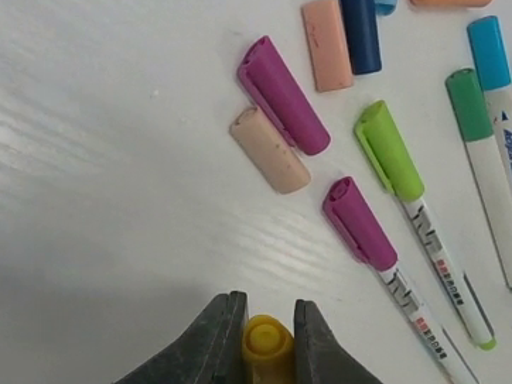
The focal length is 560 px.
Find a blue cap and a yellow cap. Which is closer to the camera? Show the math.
Blue cap: pixel (485, 37), depth ≈ 23.6 cm
Yellow cap: pixel (269, 343), depth ≈ 13.0 cm
Depths: 13.0 < 23.6
Answer: yellow cap
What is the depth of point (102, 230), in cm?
15.8
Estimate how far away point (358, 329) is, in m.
0.226
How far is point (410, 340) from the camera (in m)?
0.246
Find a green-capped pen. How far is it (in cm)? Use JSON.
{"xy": [378, 136], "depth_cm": 20.6}
